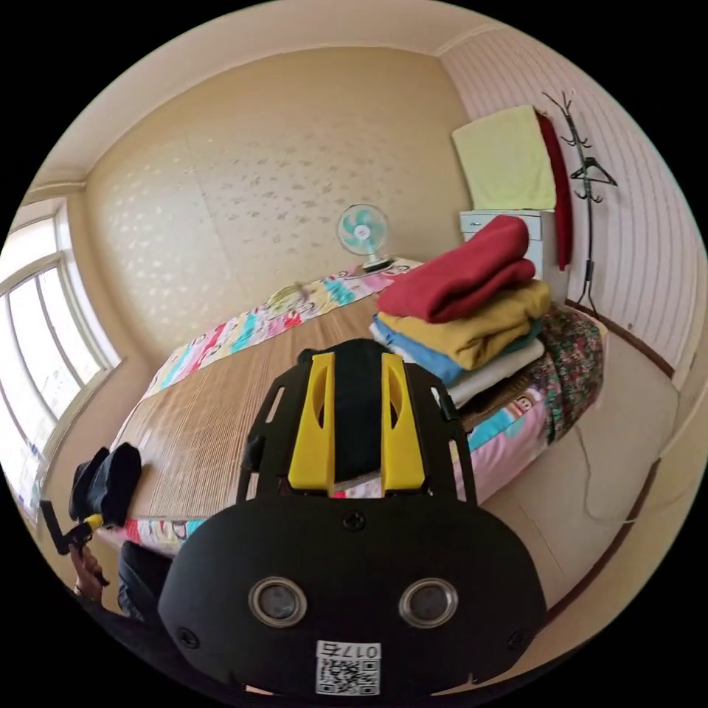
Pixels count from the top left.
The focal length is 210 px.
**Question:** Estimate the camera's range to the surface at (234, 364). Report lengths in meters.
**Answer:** Approximately 0.989 meters.

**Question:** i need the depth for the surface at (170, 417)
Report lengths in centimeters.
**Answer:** Approximately 78.1 centimeters.

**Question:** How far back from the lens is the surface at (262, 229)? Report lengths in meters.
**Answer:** Approximately 1.365 meters.

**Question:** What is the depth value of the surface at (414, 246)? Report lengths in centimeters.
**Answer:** Approximately 175.5 centimeters.

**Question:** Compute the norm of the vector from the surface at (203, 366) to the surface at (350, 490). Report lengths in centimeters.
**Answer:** Approximately 122.1 centimeters.

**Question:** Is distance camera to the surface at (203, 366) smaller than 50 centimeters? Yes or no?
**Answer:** No.

